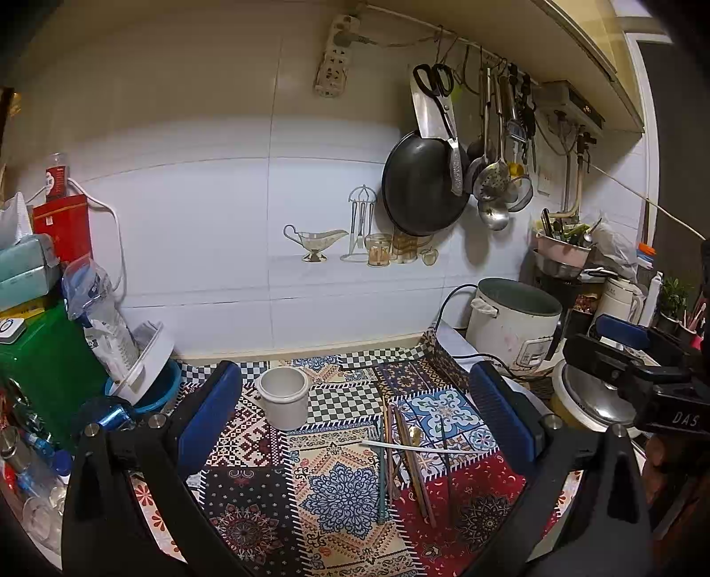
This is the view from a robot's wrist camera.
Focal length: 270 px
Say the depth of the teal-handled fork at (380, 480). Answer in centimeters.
35.8cm
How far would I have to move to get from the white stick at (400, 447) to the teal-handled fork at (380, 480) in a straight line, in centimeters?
6.9cm
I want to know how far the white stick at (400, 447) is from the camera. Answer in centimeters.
40.5cm
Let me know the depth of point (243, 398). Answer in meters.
0.507m
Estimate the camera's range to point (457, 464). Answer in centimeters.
38.0cm
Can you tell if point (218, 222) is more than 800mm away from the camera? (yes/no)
no
